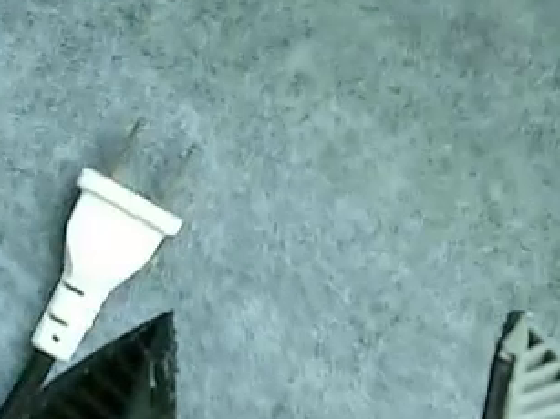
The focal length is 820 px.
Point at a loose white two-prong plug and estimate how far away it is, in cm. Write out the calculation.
Location: (108, 263)
Opposite edges: (39, 351), (134, 193)
Apparent size = √((134 − 39)² + (351 − 193)²) = 184 px
Physical size ≈ 3.9 cm
Depth = focal length × physical size ÷ apparent size = 820 × 3.9 ÷ 184 = 17.4 cm
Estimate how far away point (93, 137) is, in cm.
18.3
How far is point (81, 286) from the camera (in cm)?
17.2
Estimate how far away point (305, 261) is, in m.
0.185
